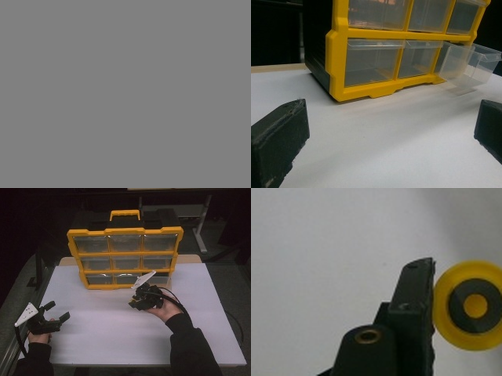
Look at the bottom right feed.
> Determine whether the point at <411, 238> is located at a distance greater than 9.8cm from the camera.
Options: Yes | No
Yes
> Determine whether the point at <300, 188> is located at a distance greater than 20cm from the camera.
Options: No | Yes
Yes
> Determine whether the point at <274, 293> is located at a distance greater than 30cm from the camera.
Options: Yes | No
No
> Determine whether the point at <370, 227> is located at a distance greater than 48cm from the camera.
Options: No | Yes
No
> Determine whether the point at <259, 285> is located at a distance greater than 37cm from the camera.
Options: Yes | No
No
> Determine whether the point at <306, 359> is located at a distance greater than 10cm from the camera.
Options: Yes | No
Yes
